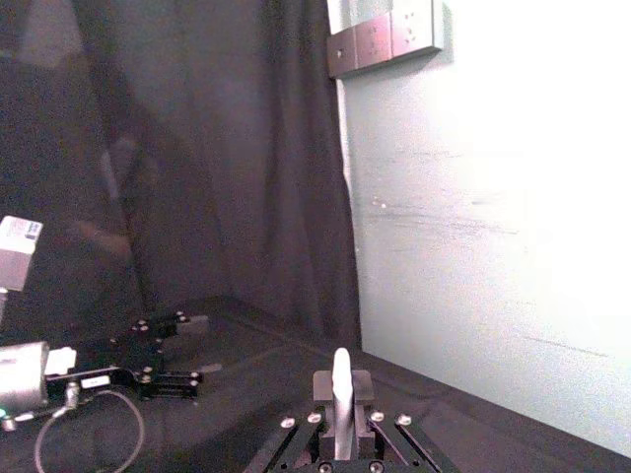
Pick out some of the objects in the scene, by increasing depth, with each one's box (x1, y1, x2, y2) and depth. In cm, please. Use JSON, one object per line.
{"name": "wall socket panel", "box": [327, 0, 444, 77], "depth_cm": 71.1}
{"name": "black curtain", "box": [75, 0, 360, 346], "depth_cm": 83.4}

